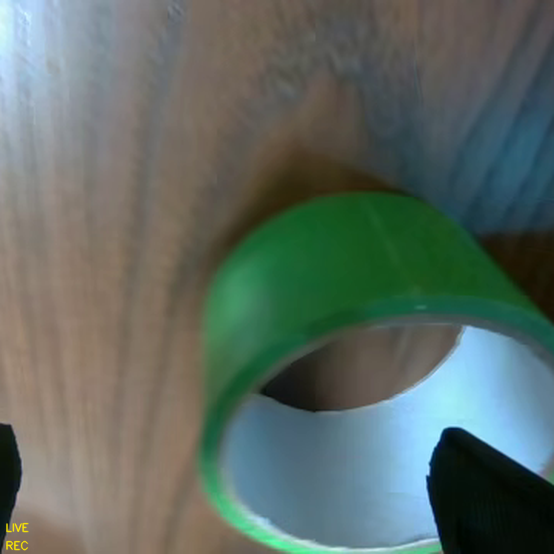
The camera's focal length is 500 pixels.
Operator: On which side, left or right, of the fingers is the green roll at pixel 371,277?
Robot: Right.
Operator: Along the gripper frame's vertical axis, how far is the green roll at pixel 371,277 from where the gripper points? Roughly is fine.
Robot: 25 millimetres up.
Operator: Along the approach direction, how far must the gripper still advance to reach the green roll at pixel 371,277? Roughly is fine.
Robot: About 26 millimetres.
